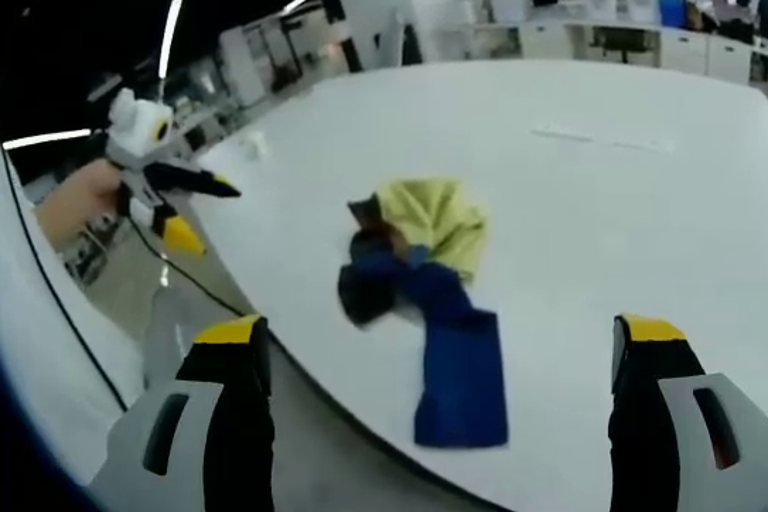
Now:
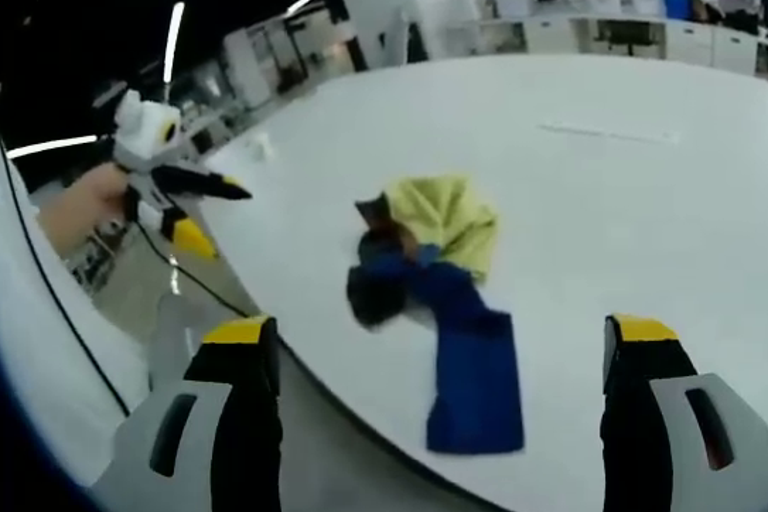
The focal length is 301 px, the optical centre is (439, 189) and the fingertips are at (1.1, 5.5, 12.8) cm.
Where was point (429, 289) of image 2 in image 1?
[418, 288]
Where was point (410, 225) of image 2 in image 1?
[401, 226]
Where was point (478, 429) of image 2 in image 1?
[464, 423]
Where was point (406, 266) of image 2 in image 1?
[397, 266]
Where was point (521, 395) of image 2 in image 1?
[505, 391]
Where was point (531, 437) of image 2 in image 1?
[515, 432]
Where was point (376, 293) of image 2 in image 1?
[367, 291]
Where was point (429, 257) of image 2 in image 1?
[419, 258]
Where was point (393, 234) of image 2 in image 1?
[384, 234]
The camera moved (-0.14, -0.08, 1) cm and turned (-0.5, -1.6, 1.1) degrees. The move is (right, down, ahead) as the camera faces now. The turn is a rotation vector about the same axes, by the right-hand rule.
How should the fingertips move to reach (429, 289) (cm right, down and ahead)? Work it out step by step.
In image 1: (418, 288)
Lens distortion: small
With the camera's turn undone = (418, 288) rotated by (0.5, 1.6, -1.1) degrees = (428, 285)
Disparity in y = 285 − 289 = -4 px, too small to triangulate
Depth ≈ 29.5 cm
Right of the camera ≈ -1.0 cm
Down from the camera ≈ 10.2 cm
Offset = (right, down, depth) − fingertips = (-1.0, 10.2, 29.5) − (1.1, 5.5, 12.8) = (-2.1, 4.7, 16.7) cm
Between the fingers? no
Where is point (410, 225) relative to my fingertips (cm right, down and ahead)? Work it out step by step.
In image 1: (401, 226)
Lens distortion: small
With the camera's turn undone = (401, 226) rotated by (0.5, 1.6, -1.1) degrees = (410, 224)
Disparity in y = 224 − 225 = -1 px, too small to triangulate
Depth ≈ 38.9 cm
Right of the camera = (x − centre x) × depth ÷ focal length = (410 − 439) × 38.9 ÷ 301 = -3.7 cm
Down from the camera = (y − centre y) × depth ÷ focal length = (225 − 189) × 38.9 ÷ 301 = 4.7 cm
Offset = (right, down, depth) − fingertips = (-3.7, 4.7, 38.9) − (1.1, 5.5, 12.8) = (-4.8, -0.8, 26.1) cm
Between the fingers? no
